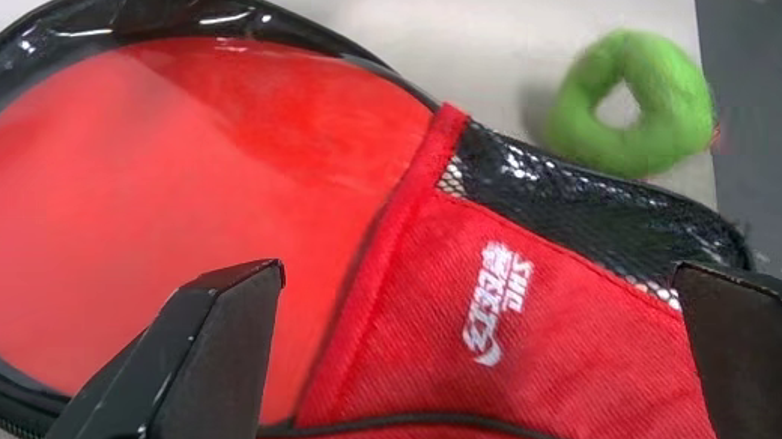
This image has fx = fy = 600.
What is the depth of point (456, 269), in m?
0.170
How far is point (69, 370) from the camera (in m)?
0.143
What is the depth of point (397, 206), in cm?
18.3
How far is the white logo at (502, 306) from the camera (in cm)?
16.8
